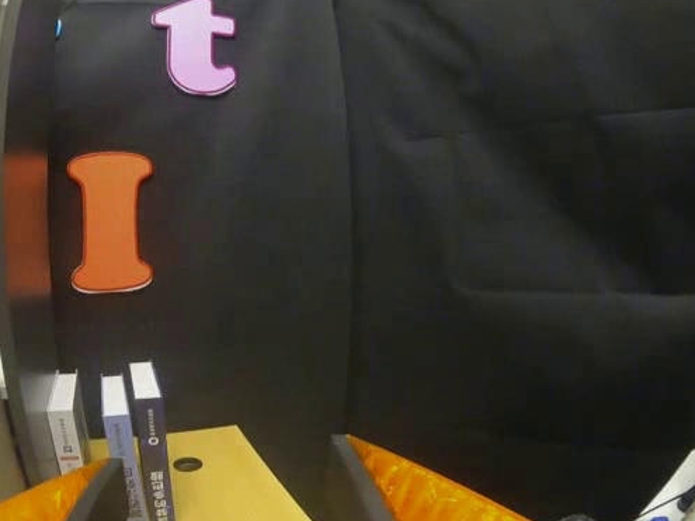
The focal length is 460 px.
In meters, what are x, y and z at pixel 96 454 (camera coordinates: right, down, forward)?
(-0.448, 0.427, 0.674)

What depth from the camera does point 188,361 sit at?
2.862ft

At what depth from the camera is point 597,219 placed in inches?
28.88

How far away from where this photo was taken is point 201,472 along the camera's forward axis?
28.83 inches

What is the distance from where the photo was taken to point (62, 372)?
73.0cm

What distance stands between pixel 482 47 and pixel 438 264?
1.731 ft

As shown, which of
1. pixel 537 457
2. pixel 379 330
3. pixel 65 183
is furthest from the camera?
pixel 379 330

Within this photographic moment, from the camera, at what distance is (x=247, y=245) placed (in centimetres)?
91.6

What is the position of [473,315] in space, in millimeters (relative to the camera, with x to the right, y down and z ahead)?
(267, 124, 902)

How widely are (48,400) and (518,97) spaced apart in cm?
98.1

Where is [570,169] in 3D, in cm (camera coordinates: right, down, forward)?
(43.1, -18.5, 75.3)

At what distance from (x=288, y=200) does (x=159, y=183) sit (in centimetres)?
27.9

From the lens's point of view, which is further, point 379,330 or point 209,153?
point 379,330

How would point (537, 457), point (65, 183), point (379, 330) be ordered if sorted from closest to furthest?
point (65, 183) < point (537, 457) < point (379, 330)

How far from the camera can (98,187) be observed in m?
0.749

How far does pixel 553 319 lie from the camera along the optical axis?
2.623 ft

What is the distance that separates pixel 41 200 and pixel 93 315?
32.4 centimetres

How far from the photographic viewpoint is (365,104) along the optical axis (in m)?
1.017

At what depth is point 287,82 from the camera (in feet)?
3.087

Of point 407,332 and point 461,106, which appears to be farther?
point 407,332

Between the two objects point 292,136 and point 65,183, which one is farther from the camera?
point 292,136

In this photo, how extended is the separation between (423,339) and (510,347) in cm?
20.2

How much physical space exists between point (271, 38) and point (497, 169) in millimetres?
596
